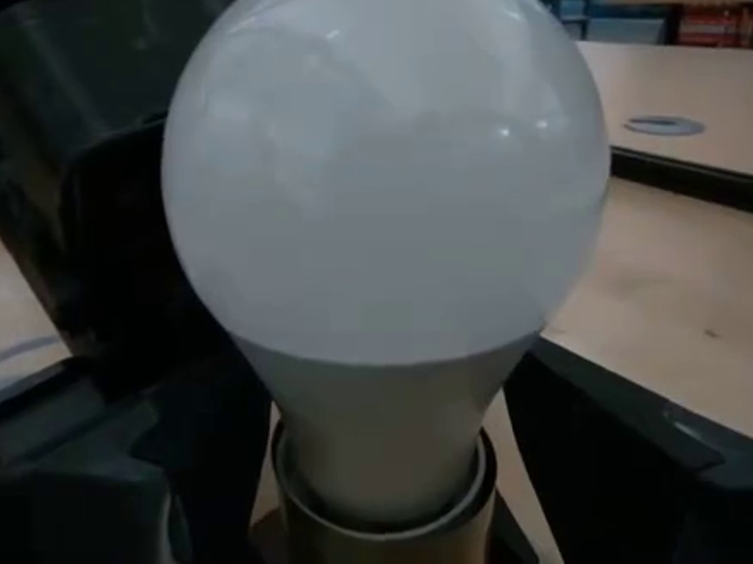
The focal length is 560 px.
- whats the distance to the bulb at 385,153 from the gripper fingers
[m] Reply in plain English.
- Distance from the claw tips to the bulb at 385,153 is estimated at 0.059m.
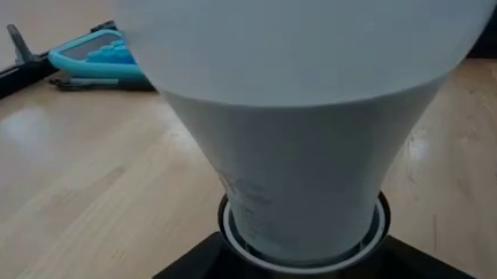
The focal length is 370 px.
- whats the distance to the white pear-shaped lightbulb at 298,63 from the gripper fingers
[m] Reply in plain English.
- Distance from the claw tips to the white pear-shaped lightbulb at 298,63 is estimated at 0.075m.
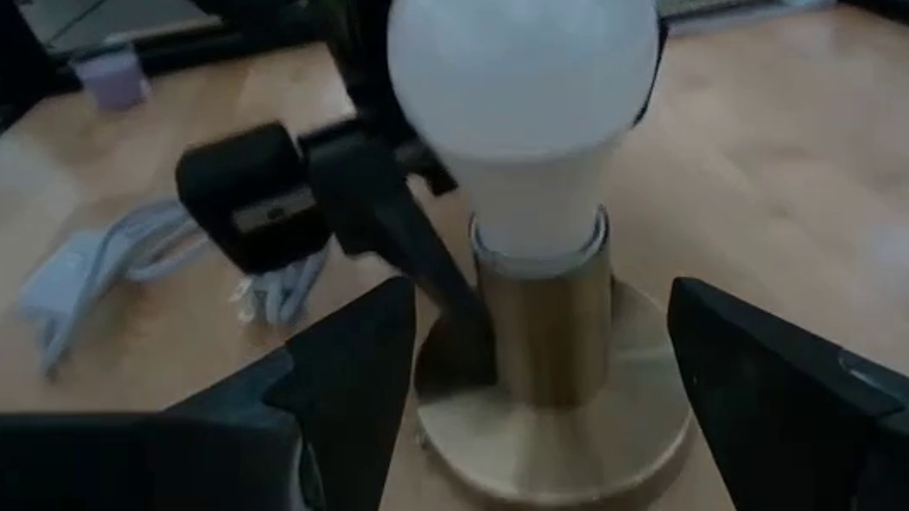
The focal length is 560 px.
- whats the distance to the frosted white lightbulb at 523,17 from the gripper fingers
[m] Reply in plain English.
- Distance from the claw tips to the frosted white lightbulb at 523,17 is estimated at 0.054m.
